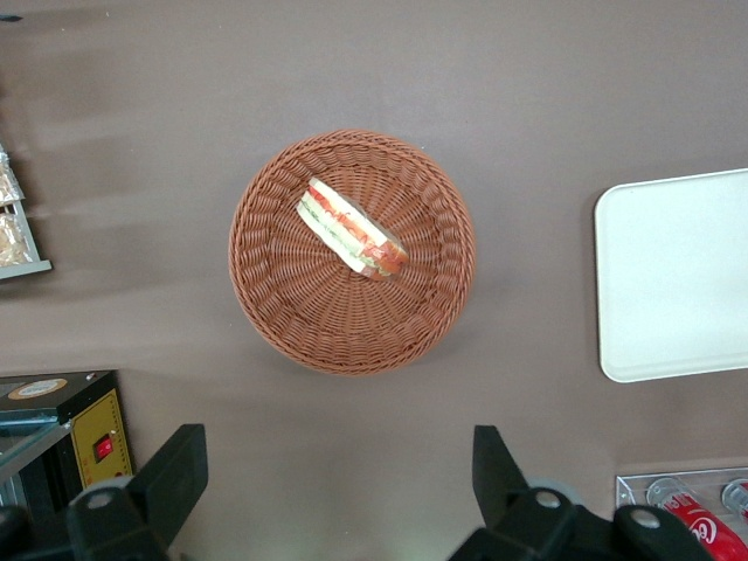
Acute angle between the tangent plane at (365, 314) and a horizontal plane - 1°
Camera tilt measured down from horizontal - 80°
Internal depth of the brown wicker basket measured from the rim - 4.6 centimetres
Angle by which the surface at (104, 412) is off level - 89°
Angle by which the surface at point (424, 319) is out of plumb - 38°
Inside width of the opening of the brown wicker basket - 27.5 centimetres
